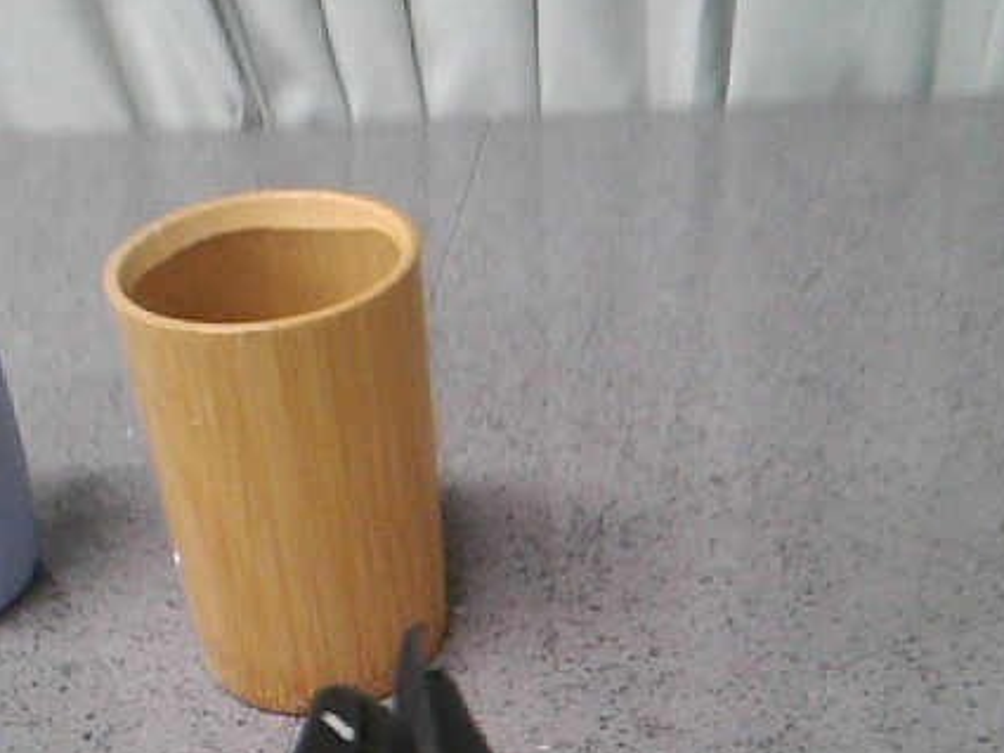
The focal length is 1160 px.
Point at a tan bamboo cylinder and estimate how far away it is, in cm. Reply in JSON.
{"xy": [270, 435], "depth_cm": 28.5}
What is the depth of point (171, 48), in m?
0.744
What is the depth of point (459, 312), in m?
0.532
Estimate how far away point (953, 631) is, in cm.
34.2
